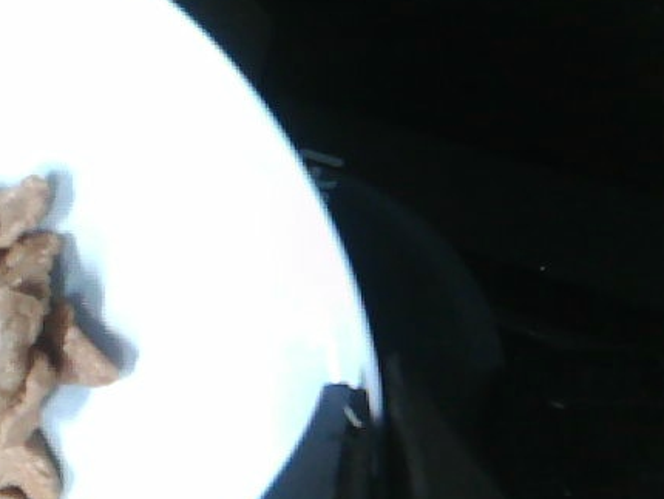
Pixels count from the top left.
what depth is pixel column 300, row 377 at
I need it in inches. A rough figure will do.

5 in.

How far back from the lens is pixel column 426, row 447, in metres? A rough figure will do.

Depth: 0.09 m.

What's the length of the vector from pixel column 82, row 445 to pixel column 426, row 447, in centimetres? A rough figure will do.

They're about 9 cm apart.

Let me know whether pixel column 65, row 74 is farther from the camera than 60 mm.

Yes.

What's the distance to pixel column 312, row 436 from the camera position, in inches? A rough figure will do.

The depth is 4 in.

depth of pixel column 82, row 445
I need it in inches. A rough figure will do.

Somewhere near 6 in.

